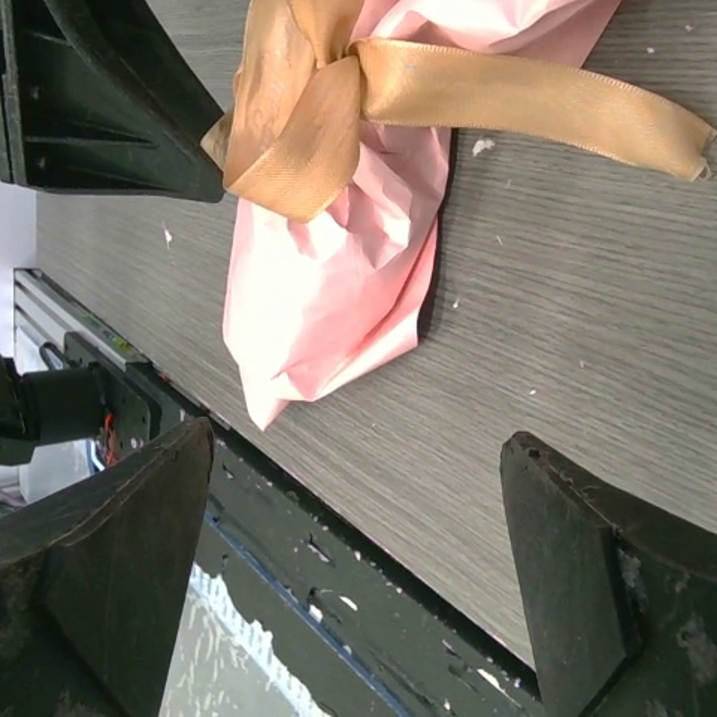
**Question:** How far does the hand have to reach forward to get level with the tan ribbon located at [317, 81]?
Options: 11 centimetres | 3 centimetres | 7 centimetres | 4 centimetres
**Answer:** 11 centimetres

**Question:** Checking alignment with the tan ribbon located at [317, 81]: does the arm go left or right?
Options: left | right
**Answer:** left

